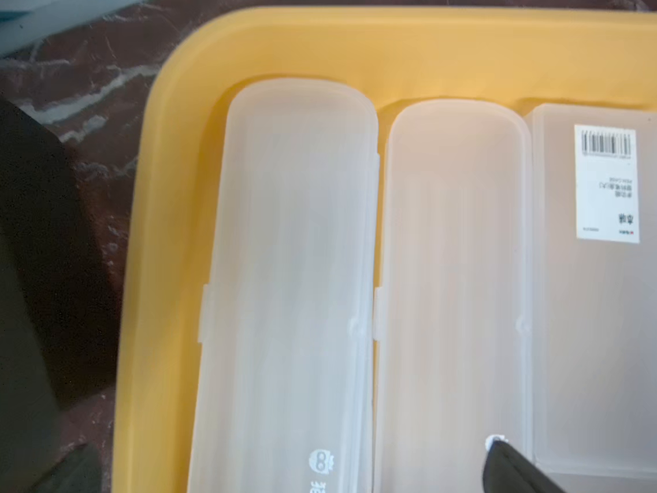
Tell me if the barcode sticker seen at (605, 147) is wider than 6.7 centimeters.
no
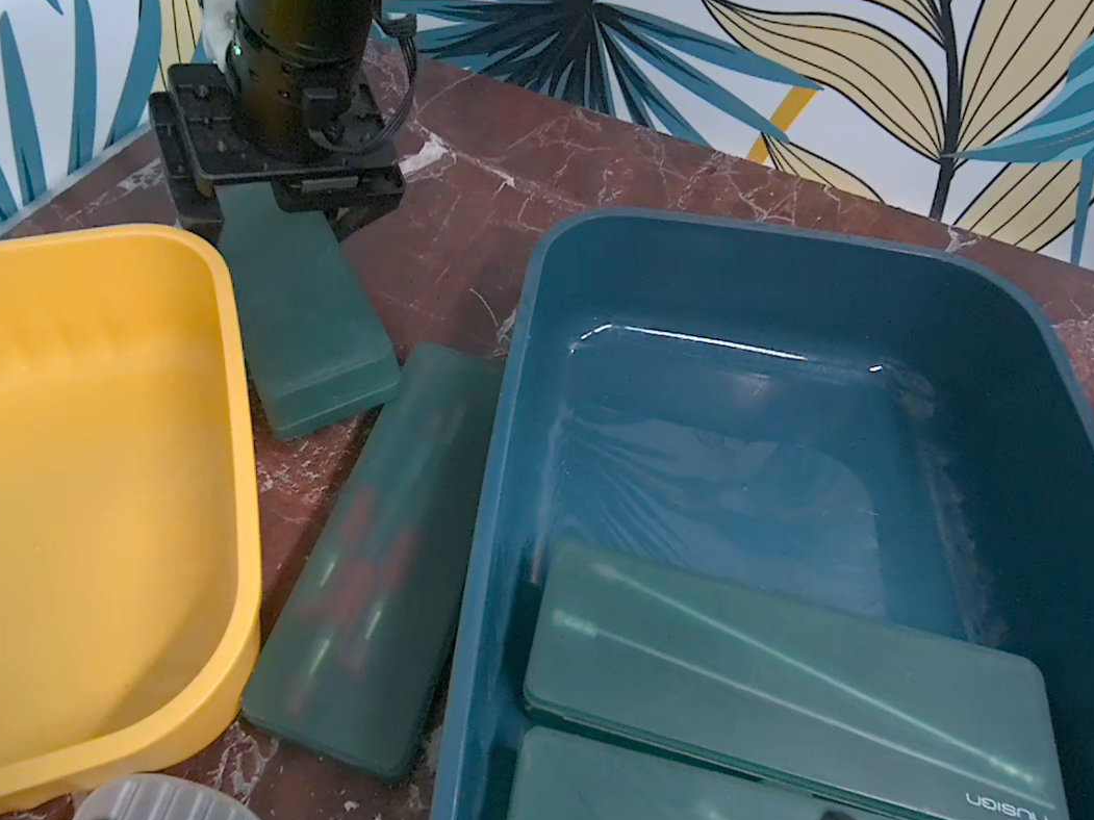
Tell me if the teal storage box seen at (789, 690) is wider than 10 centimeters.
no
